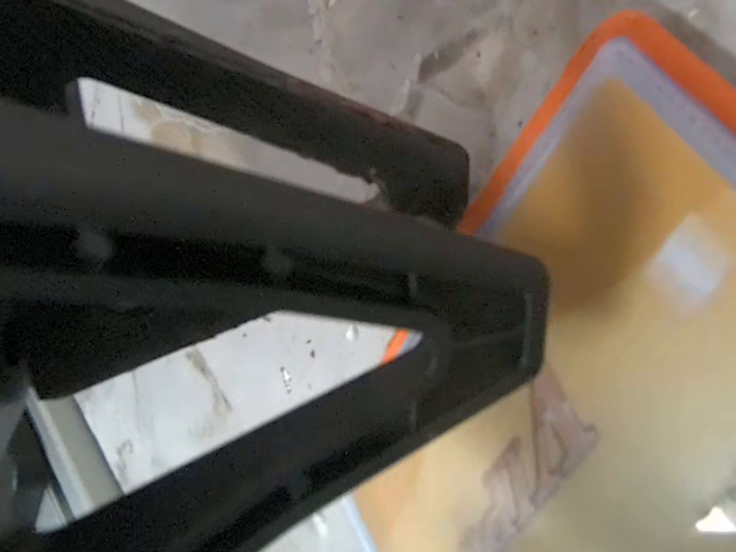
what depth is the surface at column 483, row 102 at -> 12.4 centimeters
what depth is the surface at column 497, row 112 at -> 12.1 centimeters
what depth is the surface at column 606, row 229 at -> 9.2 centimeters
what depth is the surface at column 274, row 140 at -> 11.0 centimeters
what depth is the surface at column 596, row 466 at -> 9.1 centimeters
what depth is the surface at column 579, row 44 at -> 10.8 centimeters
